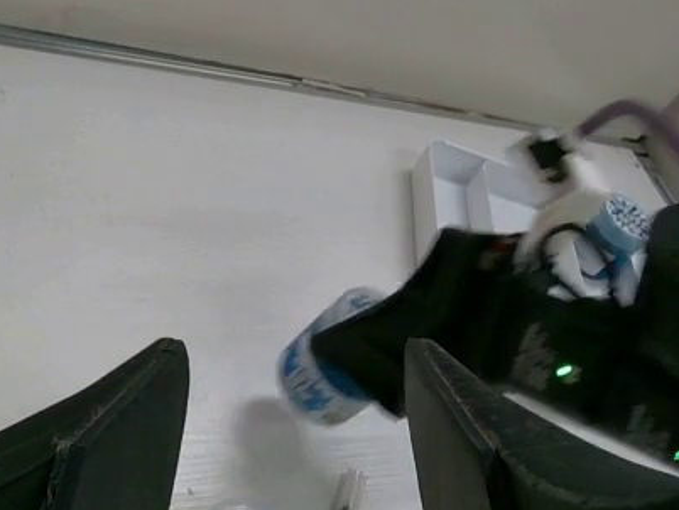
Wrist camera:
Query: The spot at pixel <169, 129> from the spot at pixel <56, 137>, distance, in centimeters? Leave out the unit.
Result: 10.2
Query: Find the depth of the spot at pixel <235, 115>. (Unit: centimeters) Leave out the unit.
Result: 65.8
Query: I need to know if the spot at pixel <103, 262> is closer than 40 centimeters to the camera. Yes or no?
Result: No
